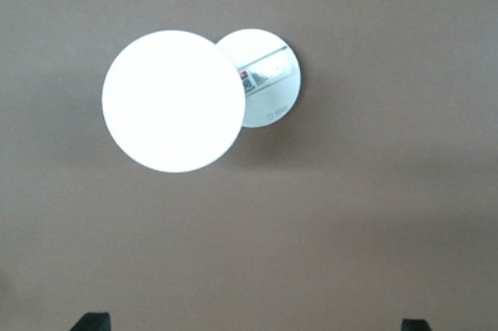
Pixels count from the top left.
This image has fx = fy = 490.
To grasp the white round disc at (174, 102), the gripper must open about 4.6 in.
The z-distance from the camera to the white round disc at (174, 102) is 16.2 in.
